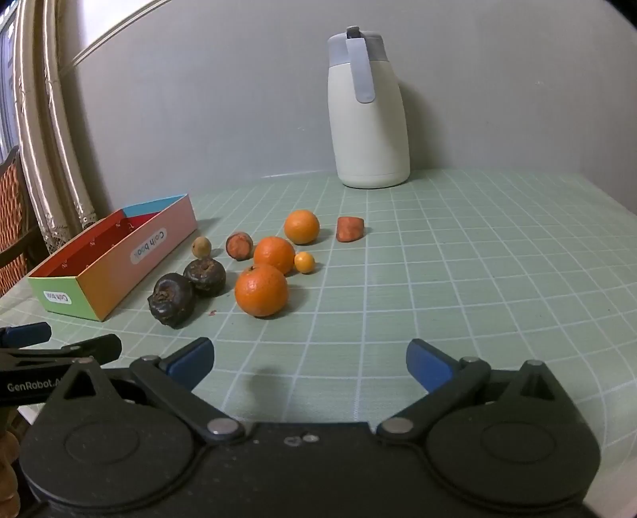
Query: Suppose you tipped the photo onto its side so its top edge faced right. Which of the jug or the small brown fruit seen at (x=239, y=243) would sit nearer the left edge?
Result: the small brown fruit
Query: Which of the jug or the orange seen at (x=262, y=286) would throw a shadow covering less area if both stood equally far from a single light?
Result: the orange
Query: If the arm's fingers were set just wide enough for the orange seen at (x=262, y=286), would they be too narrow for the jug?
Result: yes
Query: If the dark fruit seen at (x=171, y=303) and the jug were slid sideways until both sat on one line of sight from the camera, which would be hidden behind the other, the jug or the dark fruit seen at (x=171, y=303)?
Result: the jug
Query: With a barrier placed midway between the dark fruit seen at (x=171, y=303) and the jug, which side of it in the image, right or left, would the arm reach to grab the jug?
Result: right
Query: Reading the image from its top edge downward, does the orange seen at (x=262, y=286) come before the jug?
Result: no
